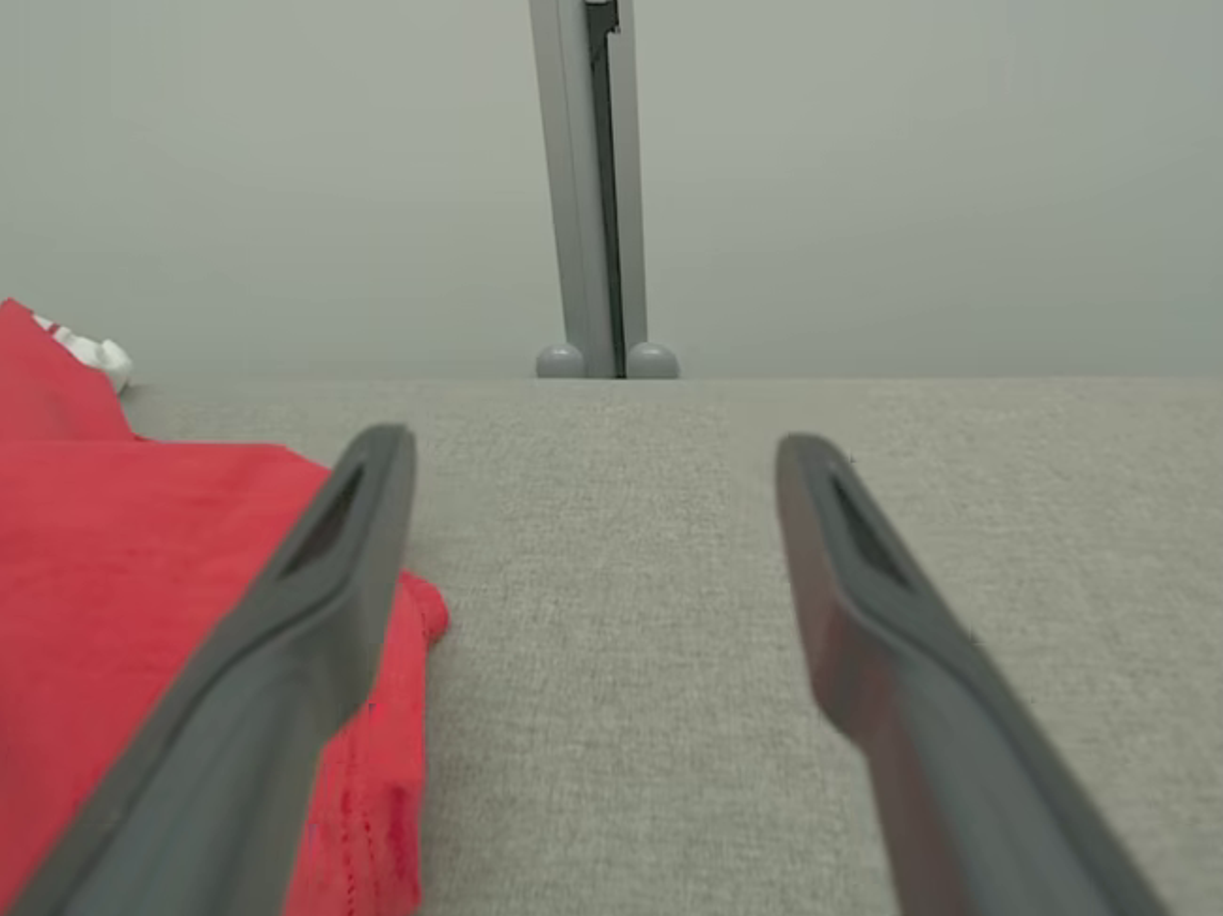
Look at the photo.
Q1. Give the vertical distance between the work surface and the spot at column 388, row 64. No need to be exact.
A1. 94 mm.

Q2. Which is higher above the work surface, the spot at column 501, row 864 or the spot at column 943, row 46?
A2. The spot at column 943, row 46.

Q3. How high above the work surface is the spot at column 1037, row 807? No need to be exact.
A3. 123 mm.

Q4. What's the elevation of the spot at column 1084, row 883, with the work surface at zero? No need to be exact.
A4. 123 mm.

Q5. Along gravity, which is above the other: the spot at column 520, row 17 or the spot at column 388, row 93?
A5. The spot at column 520, row 17.

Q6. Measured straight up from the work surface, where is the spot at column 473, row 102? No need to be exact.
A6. 67 mm.

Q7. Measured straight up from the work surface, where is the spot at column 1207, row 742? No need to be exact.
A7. 0 mm.

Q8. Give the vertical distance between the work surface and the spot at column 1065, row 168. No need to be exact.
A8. 18 mm.

